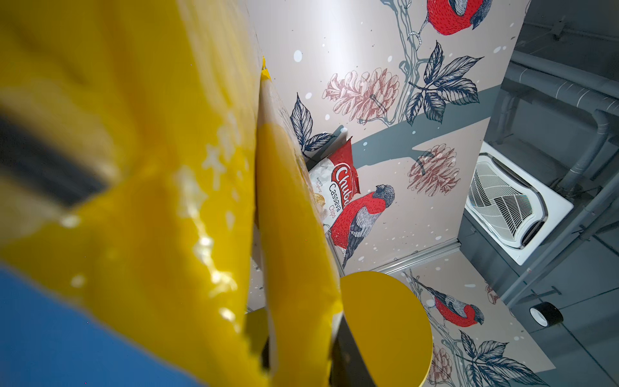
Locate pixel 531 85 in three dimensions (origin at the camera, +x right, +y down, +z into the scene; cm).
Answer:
(163.3, -70.6, 159.0)

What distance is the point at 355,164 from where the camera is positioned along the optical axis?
577 mm

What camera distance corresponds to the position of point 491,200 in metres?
2.217

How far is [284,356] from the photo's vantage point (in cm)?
6.0

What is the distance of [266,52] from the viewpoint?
1.187 feet

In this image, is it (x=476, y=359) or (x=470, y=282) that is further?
(x=470, y=282)

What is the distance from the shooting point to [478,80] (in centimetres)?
50.2

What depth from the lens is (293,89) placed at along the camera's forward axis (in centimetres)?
41.2

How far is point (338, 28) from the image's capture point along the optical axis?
0.365 m

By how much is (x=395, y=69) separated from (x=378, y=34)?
0.080m

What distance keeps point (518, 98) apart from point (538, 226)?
41.25 inches

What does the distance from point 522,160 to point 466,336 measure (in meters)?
1.901

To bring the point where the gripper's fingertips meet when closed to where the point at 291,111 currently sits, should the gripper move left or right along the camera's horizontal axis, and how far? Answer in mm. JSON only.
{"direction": "left", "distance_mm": 33}

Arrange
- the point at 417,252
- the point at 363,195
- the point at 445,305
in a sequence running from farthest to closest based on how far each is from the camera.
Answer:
1. the point at 417,252
2. the point at 445,305
3. the point at 363,195

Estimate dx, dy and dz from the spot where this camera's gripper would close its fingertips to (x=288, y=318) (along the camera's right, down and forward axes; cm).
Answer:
(-0.5, -1.6, -3.2)

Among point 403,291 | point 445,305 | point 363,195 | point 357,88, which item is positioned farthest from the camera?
point 445,305

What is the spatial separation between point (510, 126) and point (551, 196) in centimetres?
74.4

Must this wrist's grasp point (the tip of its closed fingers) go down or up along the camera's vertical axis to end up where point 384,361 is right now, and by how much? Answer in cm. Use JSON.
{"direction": "down", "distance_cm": 19.8}

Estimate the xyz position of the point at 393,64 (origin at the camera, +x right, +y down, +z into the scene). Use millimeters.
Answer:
(167, -228, 428)

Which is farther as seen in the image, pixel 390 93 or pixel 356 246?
pixel 356 246

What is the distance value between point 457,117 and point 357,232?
436 millimetres

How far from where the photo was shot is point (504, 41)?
0.453m

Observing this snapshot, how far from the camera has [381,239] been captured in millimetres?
846

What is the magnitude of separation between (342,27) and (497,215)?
8.788 feet

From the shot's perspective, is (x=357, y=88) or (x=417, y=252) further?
(x=417, y=252)

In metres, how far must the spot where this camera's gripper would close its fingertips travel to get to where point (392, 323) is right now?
0.352

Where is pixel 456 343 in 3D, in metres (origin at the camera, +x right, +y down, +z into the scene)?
(0.516, 0.503, 0.755)
